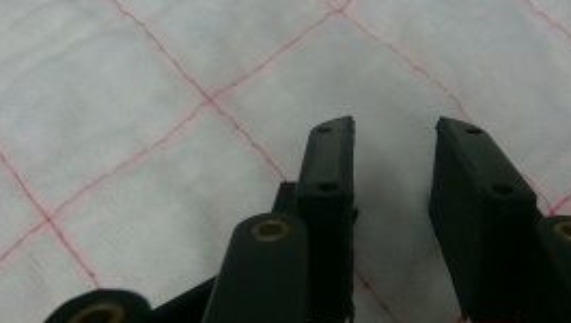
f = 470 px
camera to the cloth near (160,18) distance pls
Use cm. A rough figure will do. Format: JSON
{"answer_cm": 14}
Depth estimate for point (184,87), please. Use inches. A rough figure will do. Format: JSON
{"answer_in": 5}
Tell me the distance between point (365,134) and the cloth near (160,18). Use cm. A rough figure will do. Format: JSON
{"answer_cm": 7}
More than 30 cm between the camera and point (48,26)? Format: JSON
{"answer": false}
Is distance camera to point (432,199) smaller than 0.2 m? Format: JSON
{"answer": true}
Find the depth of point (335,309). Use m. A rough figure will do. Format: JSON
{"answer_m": 0.07}
